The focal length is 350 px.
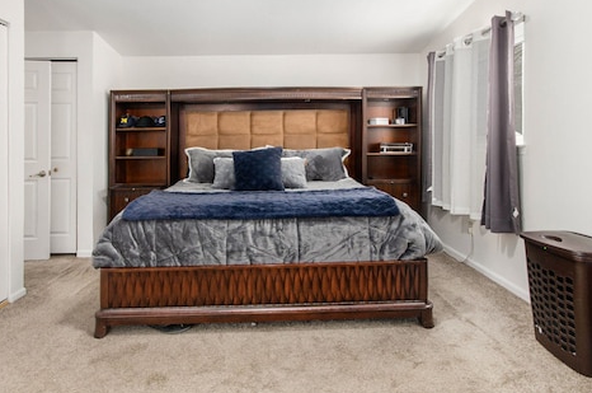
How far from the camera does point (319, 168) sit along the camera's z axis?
3.86 meters

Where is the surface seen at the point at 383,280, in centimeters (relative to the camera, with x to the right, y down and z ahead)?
(53, 51, 223)

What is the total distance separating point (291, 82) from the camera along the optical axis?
14.3ft

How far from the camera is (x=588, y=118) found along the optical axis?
2.06 metres

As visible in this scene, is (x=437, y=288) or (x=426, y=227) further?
(x=437, y=288)

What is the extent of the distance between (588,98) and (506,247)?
1249 mm

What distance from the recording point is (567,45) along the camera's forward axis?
216cm

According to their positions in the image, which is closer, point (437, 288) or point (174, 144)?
point (437, 288)

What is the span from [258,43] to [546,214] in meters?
3.16

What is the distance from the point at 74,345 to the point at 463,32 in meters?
3.95

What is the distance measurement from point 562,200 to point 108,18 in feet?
12.7

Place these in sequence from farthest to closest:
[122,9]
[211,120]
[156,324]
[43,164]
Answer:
1. [211,120]
2. [43,164]
3. [122,9]
4. [156,324]

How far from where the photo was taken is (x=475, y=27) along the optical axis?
3.08 metres

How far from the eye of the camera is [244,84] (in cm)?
429

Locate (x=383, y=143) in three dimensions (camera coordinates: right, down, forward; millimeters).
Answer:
(1083, -689, 4434)

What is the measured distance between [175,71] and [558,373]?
4425 mm

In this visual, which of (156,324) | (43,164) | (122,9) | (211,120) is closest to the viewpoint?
(156,324)

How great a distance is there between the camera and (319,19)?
3.24 meters

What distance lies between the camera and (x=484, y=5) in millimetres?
2923

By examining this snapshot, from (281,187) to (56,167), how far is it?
2.43m

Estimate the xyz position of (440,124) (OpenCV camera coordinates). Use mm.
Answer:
(1502, -775, 3719)

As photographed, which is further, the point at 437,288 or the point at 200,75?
the point at 200,75

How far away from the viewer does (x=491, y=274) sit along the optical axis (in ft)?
10.1
